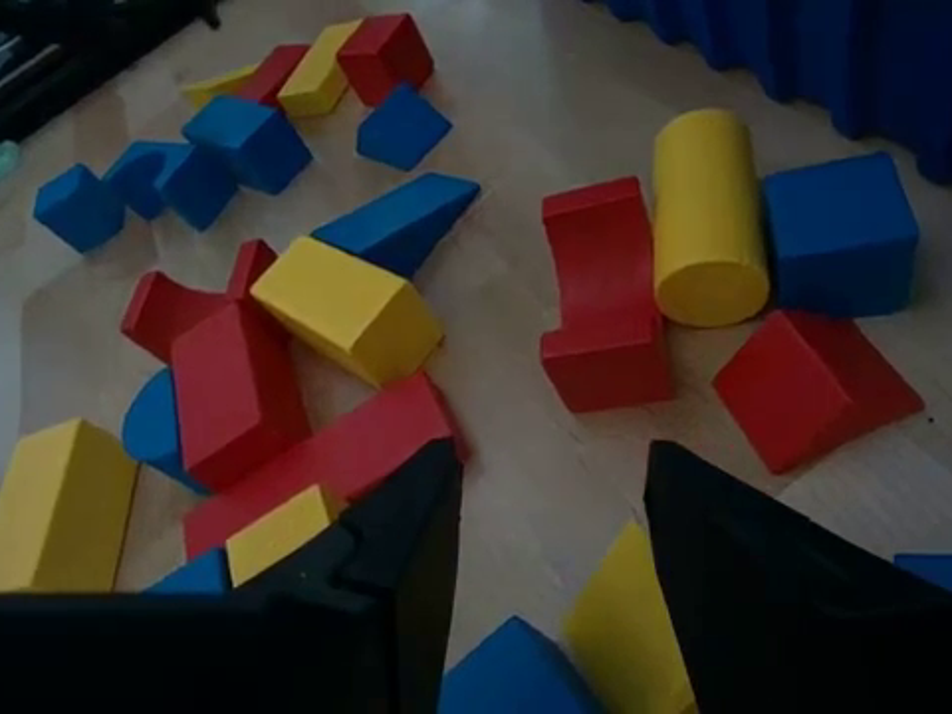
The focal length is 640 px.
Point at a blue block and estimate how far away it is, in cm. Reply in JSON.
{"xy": [839, 211], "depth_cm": 15.5}
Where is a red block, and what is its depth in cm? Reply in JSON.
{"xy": [808, 385], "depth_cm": 14.9}
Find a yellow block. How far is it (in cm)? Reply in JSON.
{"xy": [50, 544], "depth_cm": 19.9}
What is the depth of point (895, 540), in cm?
14.0
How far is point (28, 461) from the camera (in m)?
0.222
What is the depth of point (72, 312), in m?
0.328
